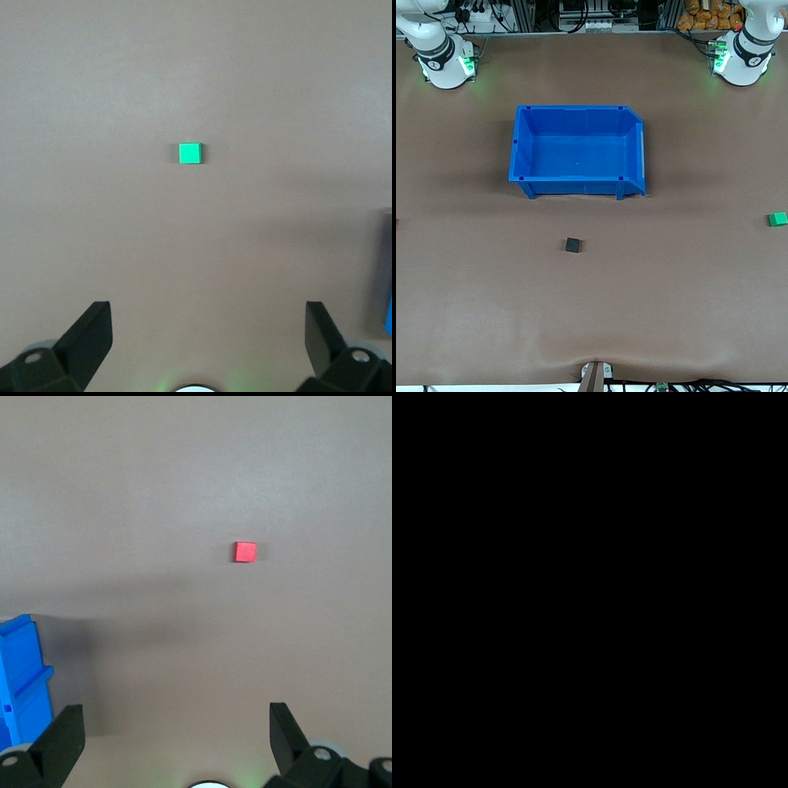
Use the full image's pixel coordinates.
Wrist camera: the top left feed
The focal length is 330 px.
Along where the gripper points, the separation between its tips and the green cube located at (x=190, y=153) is 16.5 in.
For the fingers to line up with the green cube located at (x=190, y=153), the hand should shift 2.3 in left.
